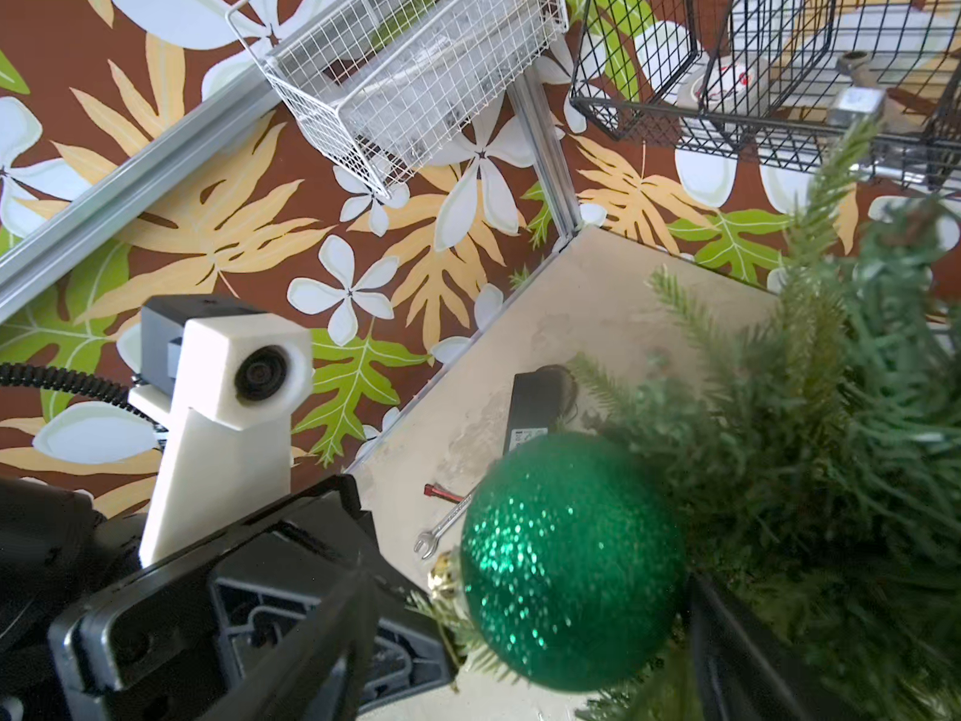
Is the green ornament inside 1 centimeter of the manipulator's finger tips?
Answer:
No.
